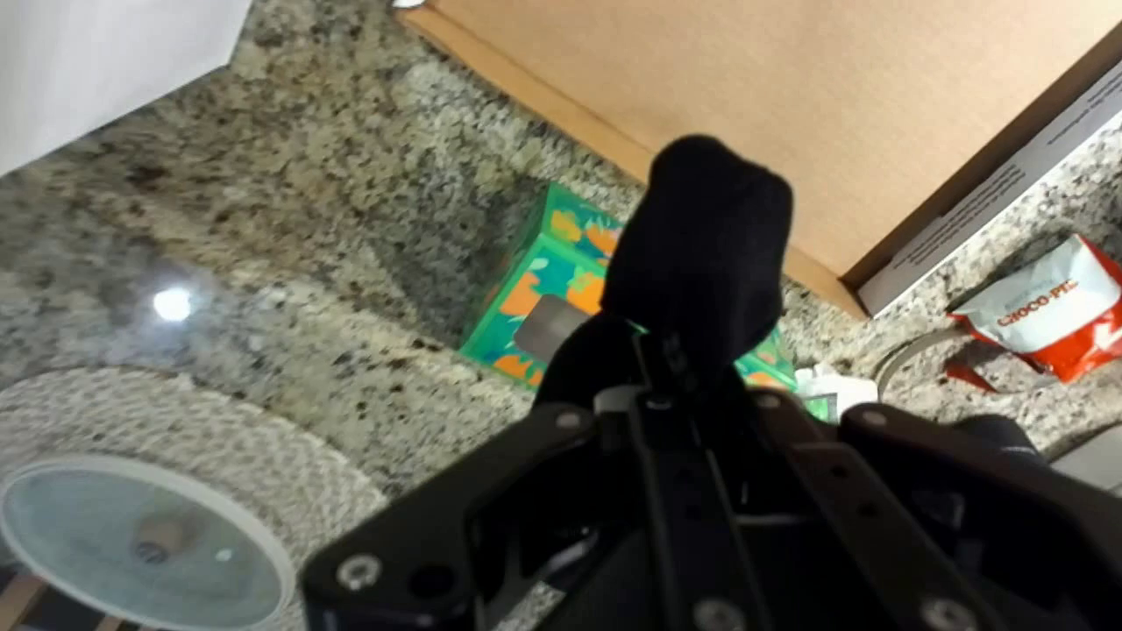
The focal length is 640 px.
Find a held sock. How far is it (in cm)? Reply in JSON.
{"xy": [702, 255], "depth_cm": 13.5}
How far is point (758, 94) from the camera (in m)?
0.439
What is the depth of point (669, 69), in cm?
43.3
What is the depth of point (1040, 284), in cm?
48.5
